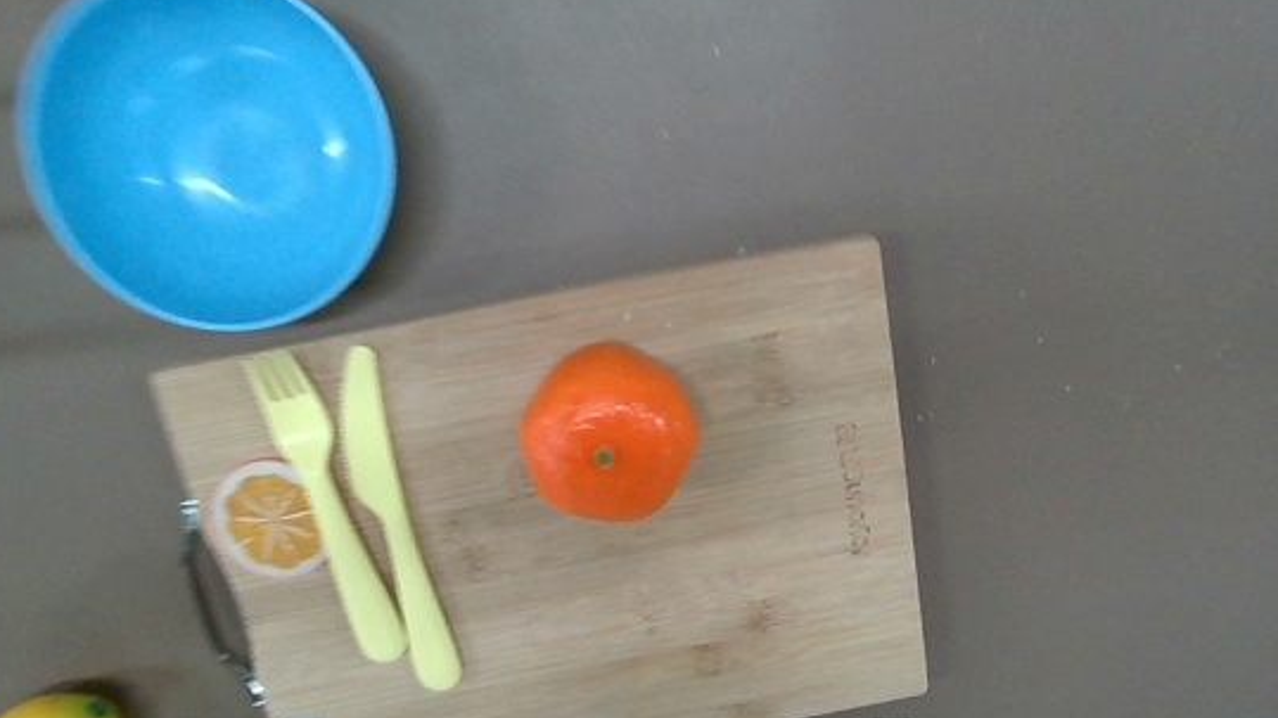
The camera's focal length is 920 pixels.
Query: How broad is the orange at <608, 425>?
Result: 67 millimetres
